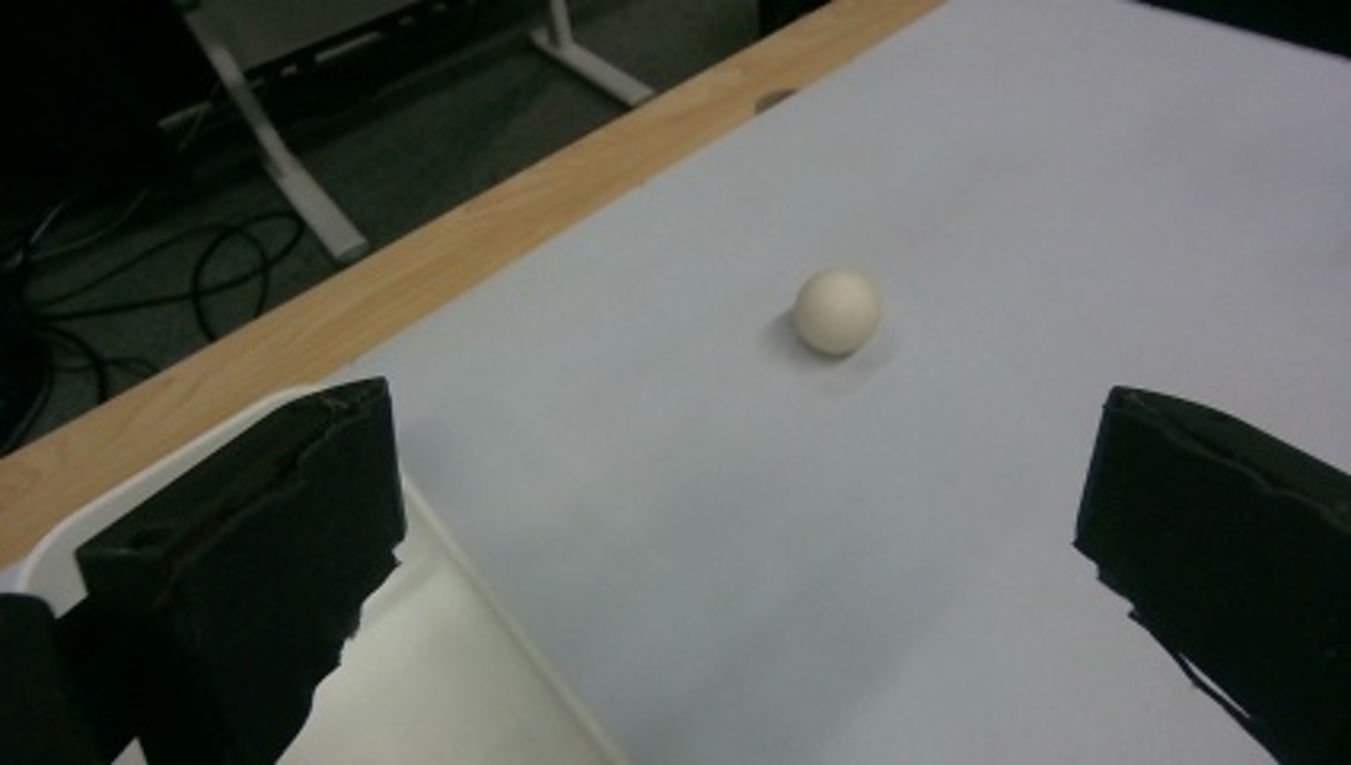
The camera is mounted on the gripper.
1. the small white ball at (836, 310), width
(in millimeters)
38 mm
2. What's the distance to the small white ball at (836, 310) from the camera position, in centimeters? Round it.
31 cm
